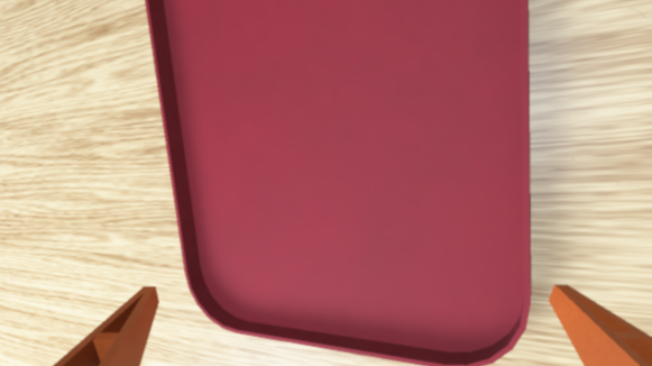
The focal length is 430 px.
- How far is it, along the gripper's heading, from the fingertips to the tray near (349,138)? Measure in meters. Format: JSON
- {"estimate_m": 0.108}
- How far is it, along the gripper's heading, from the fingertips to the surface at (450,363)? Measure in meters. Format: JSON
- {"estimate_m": 0.052}
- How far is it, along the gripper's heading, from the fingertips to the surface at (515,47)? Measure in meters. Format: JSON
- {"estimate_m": 0.091}
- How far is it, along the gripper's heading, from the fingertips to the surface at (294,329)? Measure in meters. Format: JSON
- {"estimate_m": 0.090}
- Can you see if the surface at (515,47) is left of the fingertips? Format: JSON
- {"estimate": false}
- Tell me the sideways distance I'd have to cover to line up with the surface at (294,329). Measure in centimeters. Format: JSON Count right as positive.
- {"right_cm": -1.2}
